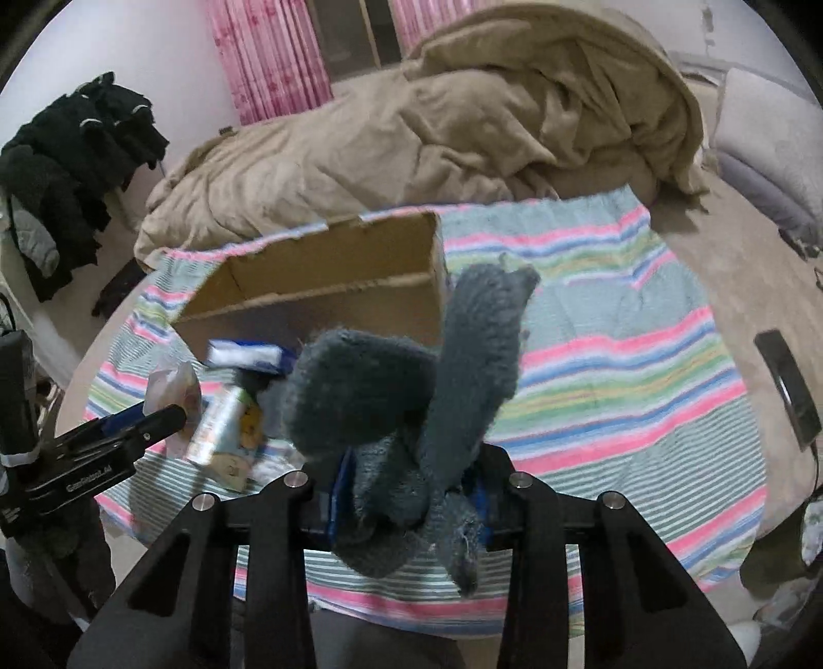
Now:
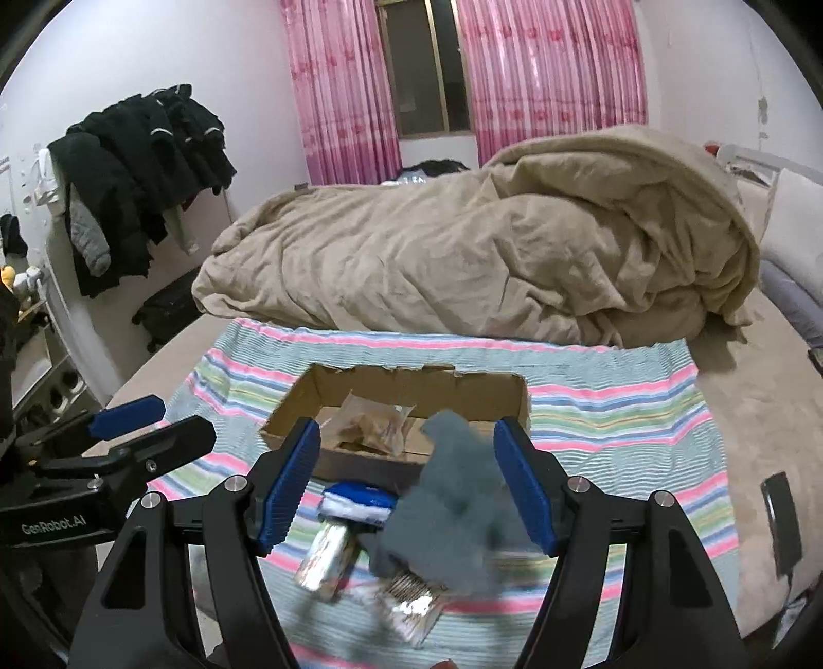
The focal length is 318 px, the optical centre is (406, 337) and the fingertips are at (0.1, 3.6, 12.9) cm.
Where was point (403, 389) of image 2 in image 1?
[313, 257]
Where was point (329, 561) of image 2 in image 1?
[220, 429]
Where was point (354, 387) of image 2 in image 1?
[269, 270]
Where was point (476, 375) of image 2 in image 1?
[384, 221]
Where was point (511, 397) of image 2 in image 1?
[424, 235]
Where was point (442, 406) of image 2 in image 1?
[356, 265]
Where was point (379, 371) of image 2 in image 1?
[289, 243]
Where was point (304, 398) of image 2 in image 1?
[223, 290]
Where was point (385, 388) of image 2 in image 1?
[296, 262]
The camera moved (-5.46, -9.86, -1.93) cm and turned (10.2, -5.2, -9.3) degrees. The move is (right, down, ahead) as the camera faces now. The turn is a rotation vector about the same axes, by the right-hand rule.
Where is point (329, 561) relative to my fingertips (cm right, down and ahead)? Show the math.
Match in image 1: (220, 429)
Lens distortion: too large to triangulate
Depth ≈ 19.0 cm
Right of the camera ≈ -5.8 cm
Down from the camera ≈ 16.7 cm
From the fingertips = (right, down, depth) − fingertips = (-5.8, 16.7, 19.0) − (0.1, 3.6, 12.9) = (-5.9, 13.1, 6.1) cm
Is that point where the fingertips would close? no
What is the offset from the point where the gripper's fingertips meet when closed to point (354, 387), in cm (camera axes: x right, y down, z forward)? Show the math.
Match in image 1: (269, 270)
Lens distortion: too large to triangulate
Depth ≈ 37.9 cm
Right of the camera = (x − centre x) × depth / focal length = (354 − 406) × 37.9 / 318 = -6.2 cm
Down from the camera = (y − centre y) × depth / focal length = (387 − 337) × 37.9 / 318 = 6.0 cm
From the fingertips = (right, down, depth) − fingertips = (-6.2, 6.0, 37.9) − (0.1, 3.6, 12.9) = (-6.3, 2.4, 25.0) cm
Is that point where the fingertips would close? no
